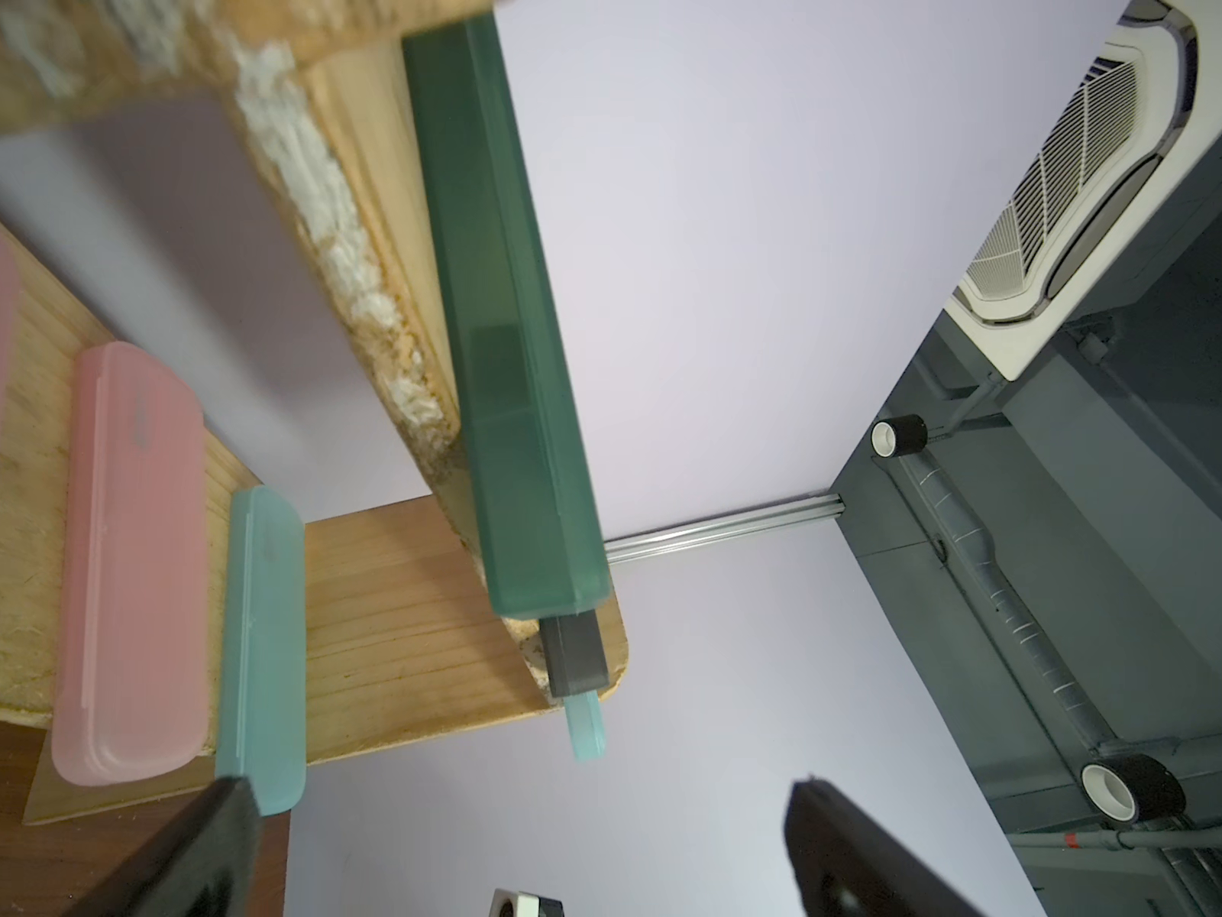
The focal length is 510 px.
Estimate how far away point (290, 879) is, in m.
0.714
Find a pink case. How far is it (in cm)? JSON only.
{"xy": [132, 632], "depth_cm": 25.2}
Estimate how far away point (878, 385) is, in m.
0.687
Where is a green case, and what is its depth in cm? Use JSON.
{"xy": [544, 558], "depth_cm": 10.9}
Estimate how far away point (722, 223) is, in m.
0.466
